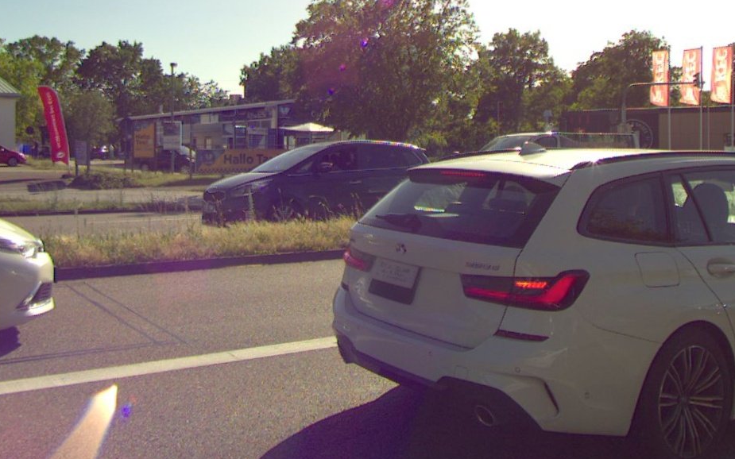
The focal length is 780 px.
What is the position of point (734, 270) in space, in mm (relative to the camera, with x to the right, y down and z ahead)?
(1786, 179, 4070)

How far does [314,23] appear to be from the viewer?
102ft

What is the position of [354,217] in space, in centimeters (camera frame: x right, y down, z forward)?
(-7, -7, 435)

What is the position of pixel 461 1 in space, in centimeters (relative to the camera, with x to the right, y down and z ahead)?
(399, -938, 3322)

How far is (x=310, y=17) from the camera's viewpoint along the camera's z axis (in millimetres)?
30379

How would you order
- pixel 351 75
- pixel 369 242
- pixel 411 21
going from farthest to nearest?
pixel 411 21 → pixel 351 75 → pixel 369 242

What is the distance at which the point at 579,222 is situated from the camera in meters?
3.63

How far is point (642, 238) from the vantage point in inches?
151

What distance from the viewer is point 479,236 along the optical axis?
11.9 feet

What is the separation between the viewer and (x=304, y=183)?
1269 centimetres

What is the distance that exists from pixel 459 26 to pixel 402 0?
3137 millimetres

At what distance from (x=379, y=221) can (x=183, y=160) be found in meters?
34.1

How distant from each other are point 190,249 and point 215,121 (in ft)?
143

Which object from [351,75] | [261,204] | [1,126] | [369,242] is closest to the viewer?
[369,242]

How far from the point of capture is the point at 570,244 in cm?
361

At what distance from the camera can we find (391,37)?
30337 millimetres

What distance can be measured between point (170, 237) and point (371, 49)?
23556 millimetres

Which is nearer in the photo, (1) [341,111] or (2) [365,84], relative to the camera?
(2) [365,84]

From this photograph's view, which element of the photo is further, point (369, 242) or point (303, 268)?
point (303, 268)

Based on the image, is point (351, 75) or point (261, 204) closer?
point (261, 204)

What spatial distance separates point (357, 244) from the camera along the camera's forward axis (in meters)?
4.18

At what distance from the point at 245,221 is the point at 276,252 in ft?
2.85

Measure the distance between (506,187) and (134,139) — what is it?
32858mm
